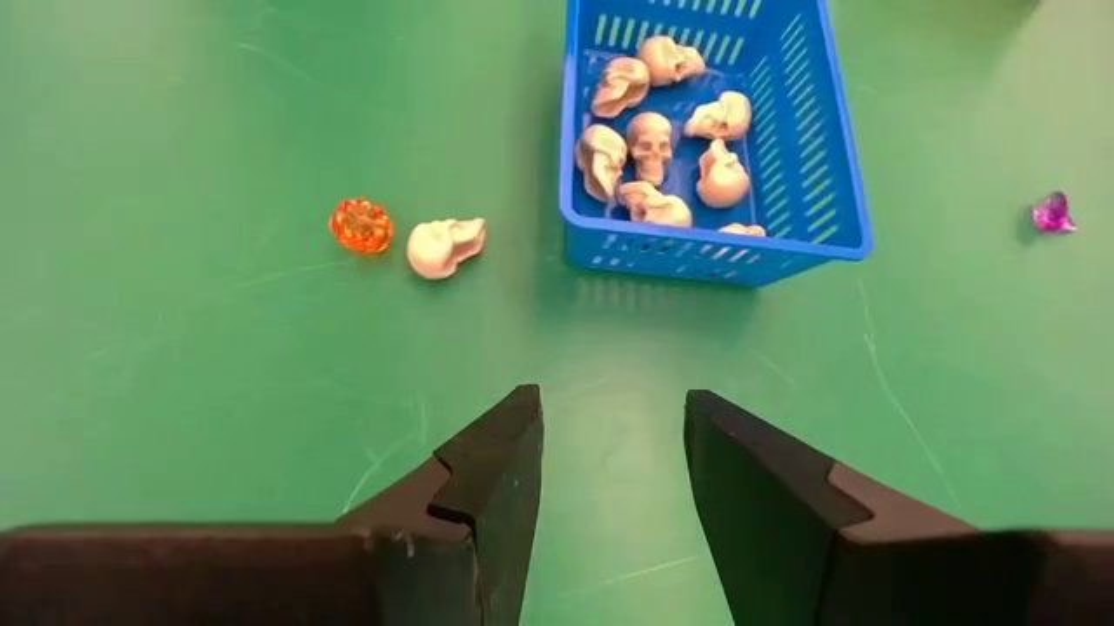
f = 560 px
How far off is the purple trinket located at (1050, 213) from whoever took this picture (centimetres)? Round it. ~29 centimetres
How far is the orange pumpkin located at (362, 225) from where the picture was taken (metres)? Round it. ~0.22 metres
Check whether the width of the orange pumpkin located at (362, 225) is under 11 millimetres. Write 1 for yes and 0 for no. 0
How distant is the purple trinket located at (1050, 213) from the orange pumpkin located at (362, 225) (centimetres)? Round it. ~35 centimetres
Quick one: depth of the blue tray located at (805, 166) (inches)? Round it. ~9 inches
